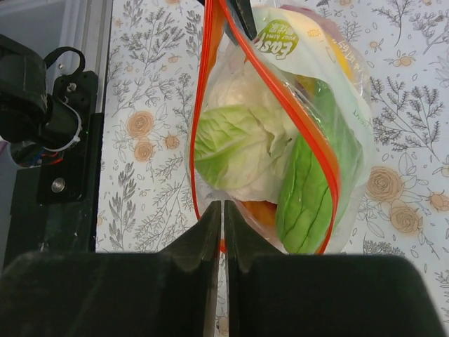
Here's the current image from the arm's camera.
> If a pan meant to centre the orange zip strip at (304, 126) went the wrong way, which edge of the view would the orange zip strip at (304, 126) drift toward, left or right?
Right
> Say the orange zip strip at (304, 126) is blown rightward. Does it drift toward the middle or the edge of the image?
The edge
